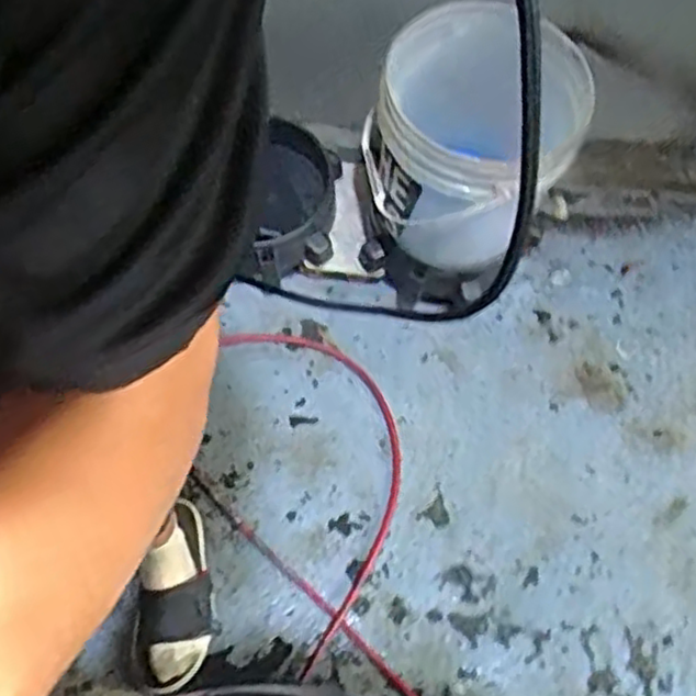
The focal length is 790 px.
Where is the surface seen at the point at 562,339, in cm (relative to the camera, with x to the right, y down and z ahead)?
(39.9, -1.5, 145.9)

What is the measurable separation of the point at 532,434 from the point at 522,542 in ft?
0.611

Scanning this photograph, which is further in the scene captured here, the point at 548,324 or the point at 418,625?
the point at 548,324

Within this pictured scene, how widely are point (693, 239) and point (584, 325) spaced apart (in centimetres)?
30.4

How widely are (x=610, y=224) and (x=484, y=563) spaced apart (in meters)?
0.740

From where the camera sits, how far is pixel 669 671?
120.0 cm

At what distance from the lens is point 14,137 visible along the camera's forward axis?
22.5 centimetres

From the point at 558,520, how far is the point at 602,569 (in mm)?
100

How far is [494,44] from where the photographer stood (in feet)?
3.847

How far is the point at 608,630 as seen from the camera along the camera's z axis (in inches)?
48.86

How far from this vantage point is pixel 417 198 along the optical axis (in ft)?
3.866

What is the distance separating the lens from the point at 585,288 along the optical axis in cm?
149.8

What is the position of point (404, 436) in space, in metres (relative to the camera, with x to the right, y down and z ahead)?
(0.098, 0.153, 1.367)

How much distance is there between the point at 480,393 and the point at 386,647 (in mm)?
449

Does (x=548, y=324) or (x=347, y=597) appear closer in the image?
(x=347, y=597)

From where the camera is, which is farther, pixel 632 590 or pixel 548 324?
pixel 548 324

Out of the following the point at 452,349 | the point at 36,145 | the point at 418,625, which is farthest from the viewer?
the point at 452,349

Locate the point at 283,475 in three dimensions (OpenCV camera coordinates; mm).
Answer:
(-107, 214, 1327)

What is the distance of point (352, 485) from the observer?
1.335 m

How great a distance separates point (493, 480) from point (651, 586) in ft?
0.971

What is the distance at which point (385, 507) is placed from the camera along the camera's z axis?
131.9cm

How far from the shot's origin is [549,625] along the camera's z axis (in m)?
1.237

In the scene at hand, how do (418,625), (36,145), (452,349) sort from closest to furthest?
(36,145)
(418,625)
(452,349)
